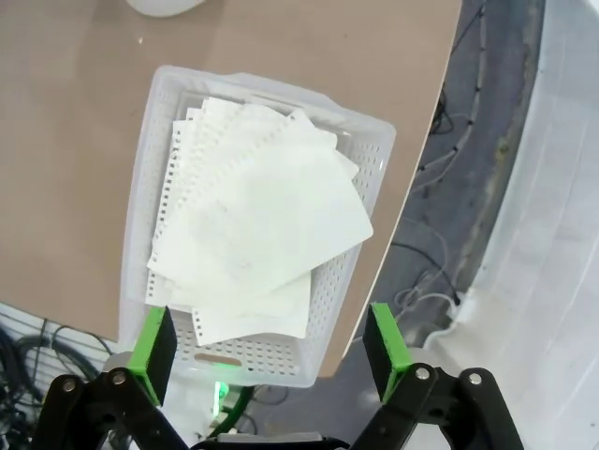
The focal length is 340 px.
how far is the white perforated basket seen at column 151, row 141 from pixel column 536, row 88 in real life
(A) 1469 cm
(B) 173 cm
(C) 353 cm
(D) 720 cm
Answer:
(B)
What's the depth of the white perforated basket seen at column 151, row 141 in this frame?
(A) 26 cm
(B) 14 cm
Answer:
(A)
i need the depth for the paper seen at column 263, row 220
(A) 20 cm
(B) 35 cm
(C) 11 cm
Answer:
(B)
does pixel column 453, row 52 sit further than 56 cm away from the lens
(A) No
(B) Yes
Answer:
(B)
